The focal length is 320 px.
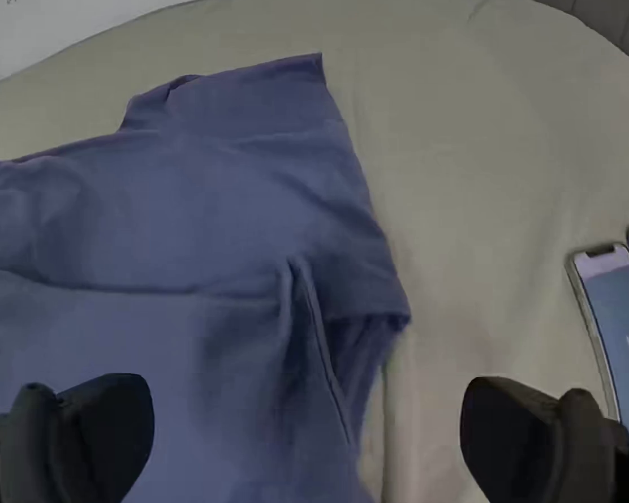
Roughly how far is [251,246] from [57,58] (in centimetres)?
95.9

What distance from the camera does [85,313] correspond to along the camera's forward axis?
0.213m

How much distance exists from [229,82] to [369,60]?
0.163m

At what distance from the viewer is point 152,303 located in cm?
21.3

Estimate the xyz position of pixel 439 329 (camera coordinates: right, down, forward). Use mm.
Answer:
(69, 44, 168)

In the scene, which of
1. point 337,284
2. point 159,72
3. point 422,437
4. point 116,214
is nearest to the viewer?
point 422,437

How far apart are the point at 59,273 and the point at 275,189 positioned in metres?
0.214

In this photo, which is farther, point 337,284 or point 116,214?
point 116,214

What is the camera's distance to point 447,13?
411mm

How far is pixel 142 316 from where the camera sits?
210 mm

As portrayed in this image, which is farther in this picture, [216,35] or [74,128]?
[216,35]

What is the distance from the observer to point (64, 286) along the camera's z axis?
0.752 feet

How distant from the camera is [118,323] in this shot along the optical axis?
208mm

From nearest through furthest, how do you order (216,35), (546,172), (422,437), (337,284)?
(422,437) → (337,284) → (546,172) → (216,35)

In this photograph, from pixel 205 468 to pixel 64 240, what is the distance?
0.238 m

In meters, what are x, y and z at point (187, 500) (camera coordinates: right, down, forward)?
(-0.065, 0.132, 0.128)

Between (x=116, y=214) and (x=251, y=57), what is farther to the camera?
(x=251, y=57)

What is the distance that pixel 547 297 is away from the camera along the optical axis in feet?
0.546

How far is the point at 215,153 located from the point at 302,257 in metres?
0.145

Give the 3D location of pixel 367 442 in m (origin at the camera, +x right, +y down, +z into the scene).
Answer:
(0.026, 0.095, 0.142)

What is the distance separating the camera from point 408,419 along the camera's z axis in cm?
14.5

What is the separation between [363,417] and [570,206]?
0.212 meters

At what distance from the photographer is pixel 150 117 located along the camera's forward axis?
0.917 ft
